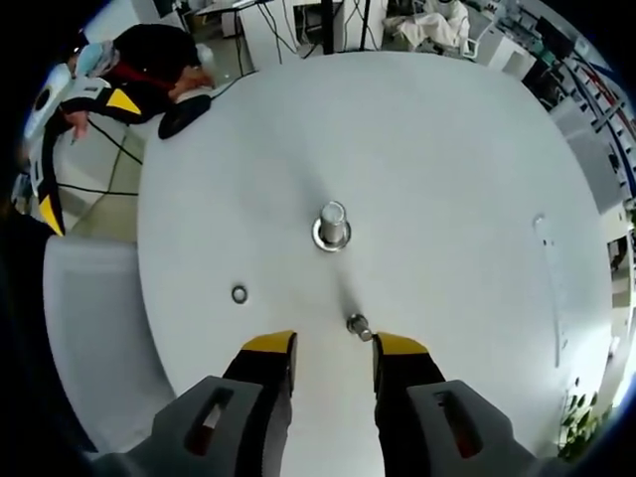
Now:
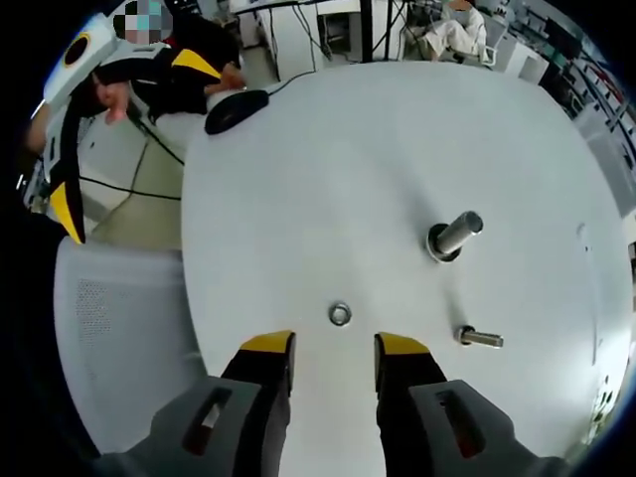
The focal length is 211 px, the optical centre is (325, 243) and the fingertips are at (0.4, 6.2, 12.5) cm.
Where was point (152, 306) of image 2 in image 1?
[112, 291]
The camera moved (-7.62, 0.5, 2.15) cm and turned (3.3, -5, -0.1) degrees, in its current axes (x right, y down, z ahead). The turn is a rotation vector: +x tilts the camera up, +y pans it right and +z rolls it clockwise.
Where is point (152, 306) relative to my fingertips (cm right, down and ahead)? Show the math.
In image 1: (112, 291)
Lens distortion: too large to triangulate
Depth ≈ 18.8 cm
Right of the camera ≈ -21.5 cm
Down from the camera ≈ 7.8 cm
From the fingertips = (right, down, depth) - fingertips = (-21.5, 7.8, 18.8) - (0.4, 6.2, 12.5) = (-21.9, 1.6, 6.3) cm
Would closing now pinch that exact spot? no
